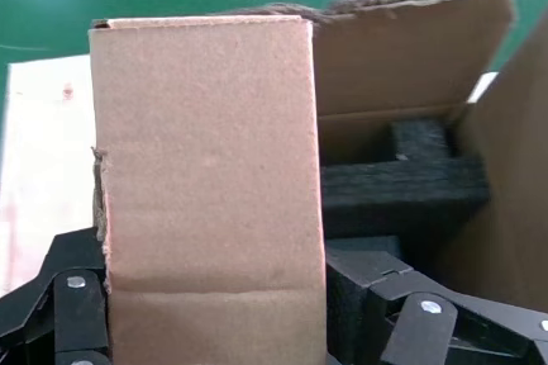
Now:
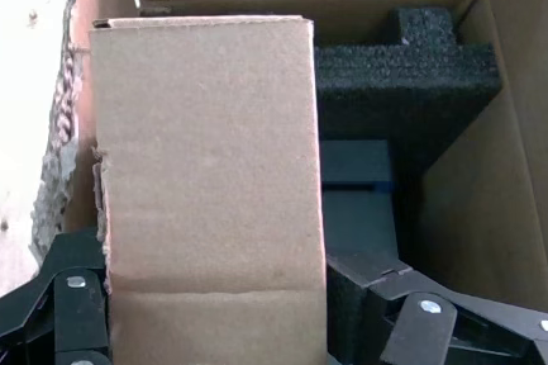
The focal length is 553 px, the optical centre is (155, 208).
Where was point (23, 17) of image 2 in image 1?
[58, 92]
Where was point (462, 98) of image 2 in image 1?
[457, 206]
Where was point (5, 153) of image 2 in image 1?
[50, 221]
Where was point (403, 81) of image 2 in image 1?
[401, 196]
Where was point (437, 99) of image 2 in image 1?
[435, 207]
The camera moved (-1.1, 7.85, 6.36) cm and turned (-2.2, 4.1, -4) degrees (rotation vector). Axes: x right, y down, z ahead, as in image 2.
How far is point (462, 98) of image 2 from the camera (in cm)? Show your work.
Match in image 1: (457, 206)
Lens distortion: small
Without the rotation = (457, 206) rotated by (2.2, -4.1, 4) degrees = (408, 204)
Parallax in y = 204 - 98 = 106 px
Pixels from centre = 204 - 208 = -4 px
Depth = (focal length * move down - pixels from centre * move ahead) / parallax = (553 * 7.85 - (-4) * 6.36) / 106 = (4341.05 - (-25.44)) / 106 = 4366.49 / 106 = 41.2 cm
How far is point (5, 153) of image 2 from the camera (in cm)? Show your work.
Match in image 1: (50, 221)
Lens distortion: small
Without the rotation = (50, 221) rotated by (2.2, -4.1, 4) degrees = (8, 191)
Parallax in y = 191 - 153 = 38 px
Pixels from centre = 191 - 208 = -17 px
Depth = (focal length * move down - pixels from centre * move ahead) / parallax = (553 * 7.85 - (-17) * 6.36) / 38 = (4341.05 - (-108.12)) / 38 = 4449.17 / 38 = 117.1 cm
